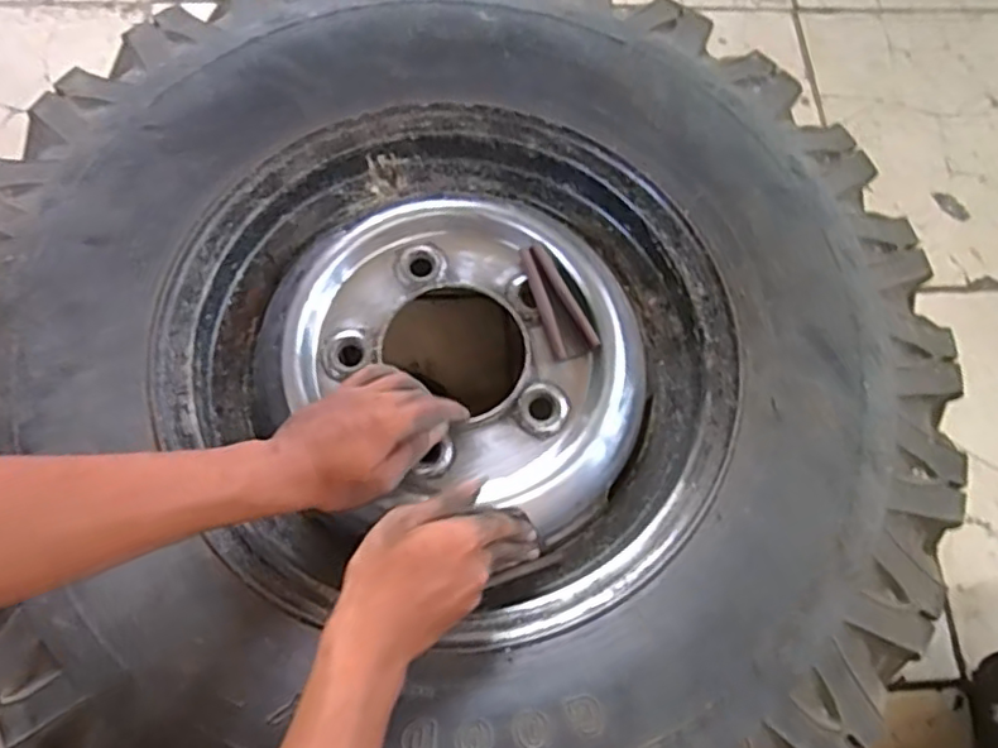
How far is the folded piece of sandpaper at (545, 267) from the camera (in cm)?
62.1
